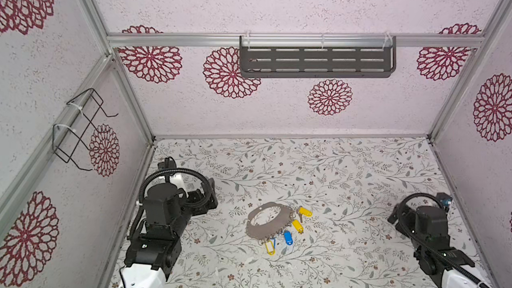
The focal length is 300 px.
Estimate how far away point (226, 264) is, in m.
0.902
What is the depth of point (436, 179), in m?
1.105
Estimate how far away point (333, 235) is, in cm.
96.5
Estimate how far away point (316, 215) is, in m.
1.011
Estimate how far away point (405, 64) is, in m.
1.034
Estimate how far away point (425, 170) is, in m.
1.136
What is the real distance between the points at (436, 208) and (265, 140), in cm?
72.1
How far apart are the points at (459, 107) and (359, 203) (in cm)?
53.5
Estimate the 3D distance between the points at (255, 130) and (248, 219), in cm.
42.9
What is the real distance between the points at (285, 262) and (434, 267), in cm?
42.4
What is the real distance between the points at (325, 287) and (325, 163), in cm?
46.7
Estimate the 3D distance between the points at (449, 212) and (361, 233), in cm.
31.6
